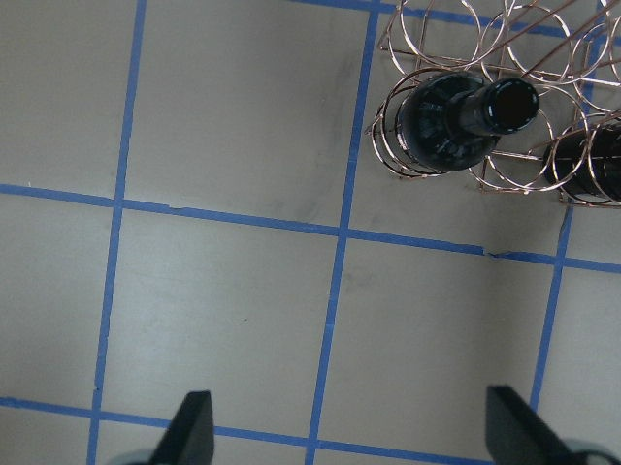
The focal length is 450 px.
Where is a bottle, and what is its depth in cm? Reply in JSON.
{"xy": [453, 118], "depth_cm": 28.8}
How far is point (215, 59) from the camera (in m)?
0.47
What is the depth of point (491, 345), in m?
0.50
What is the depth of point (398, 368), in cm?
49.8
